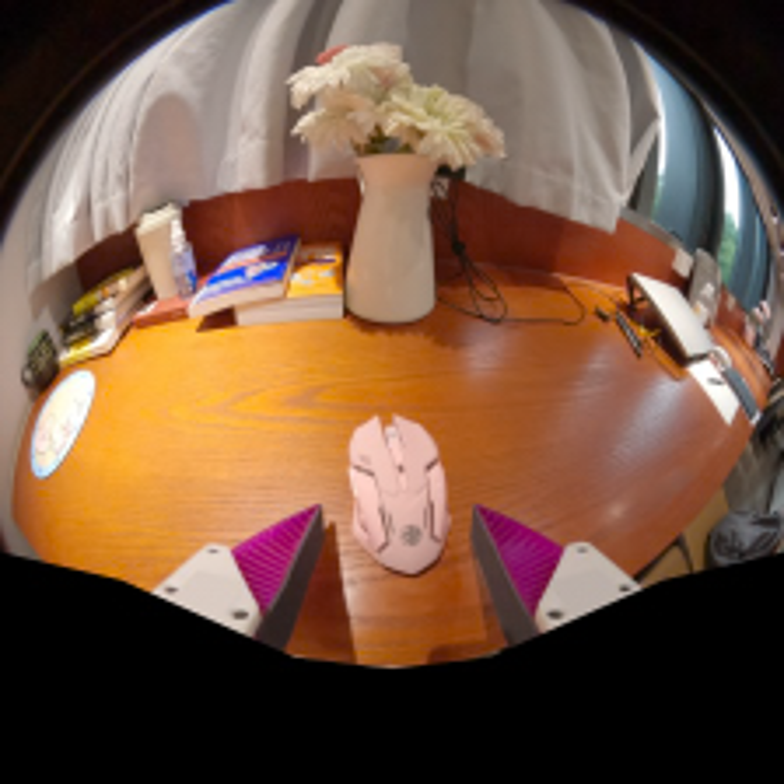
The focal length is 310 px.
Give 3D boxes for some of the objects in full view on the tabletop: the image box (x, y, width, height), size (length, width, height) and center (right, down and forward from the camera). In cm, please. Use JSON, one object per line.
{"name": "pink computer mouse", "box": [350, 416, 102, 158], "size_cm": [11.6, 6.3, 4.1], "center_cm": [0.3, 6.9, 20.8]}

